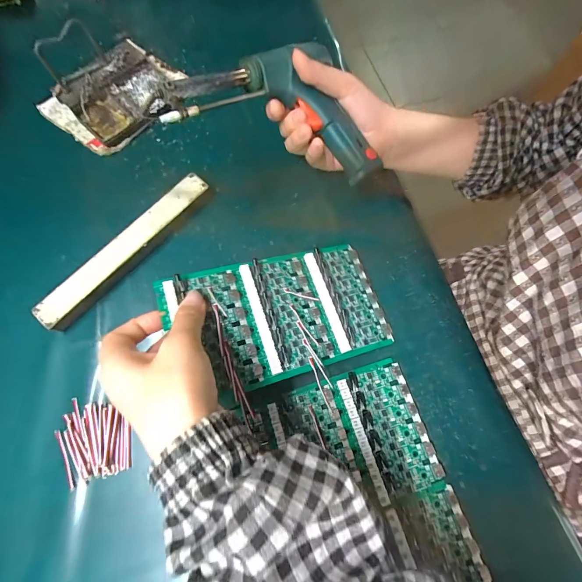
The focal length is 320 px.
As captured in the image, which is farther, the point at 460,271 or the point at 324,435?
the point at 460,271

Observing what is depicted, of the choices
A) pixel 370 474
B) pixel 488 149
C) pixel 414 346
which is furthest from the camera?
pixel 488 149

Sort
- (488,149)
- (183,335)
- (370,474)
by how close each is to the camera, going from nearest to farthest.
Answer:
(183,335) → (370,474) → (488,149)

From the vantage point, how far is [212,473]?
147 mm

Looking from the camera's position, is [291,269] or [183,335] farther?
[291,269]

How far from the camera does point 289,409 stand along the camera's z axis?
10.64 inches

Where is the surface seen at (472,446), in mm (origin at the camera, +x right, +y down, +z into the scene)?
(149, 128, 260)

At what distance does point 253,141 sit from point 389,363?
0.289 meters

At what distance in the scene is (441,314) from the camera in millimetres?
297

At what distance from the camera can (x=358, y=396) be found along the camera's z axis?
27.3cm

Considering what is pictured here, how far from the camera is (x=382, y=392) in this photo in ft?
0.901

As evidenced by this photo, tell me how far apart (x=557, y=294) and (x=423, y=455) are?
0.508ft

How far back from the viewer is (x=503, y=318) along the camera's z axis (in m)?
0.254

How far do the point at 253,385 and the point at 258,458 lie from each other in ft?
0.268

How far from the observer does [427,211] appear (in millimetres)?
662

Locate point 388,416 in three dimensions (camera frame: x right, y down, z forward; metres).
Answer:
(0.082, 0.106, 0.267)

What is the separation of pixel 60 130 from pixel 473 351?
0.508 meters

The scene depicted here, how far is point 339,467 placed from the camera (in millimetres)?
161

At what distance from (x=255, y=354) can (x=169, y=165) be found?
0.808 feet

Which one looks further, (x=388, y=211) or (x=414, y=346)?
(x=388, y=211)

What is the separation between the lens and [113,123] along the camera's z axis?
365mm

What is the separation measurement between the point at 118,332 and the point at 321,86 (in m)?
0.272

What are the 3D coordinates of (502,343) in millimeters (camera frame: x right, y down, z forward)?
(176, 44, 264)
